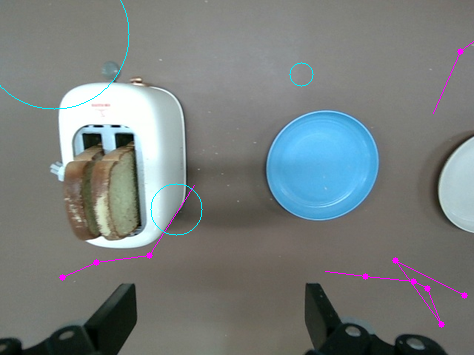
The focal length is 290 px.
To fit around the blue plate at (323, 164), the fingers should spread 19.8 centimeters.
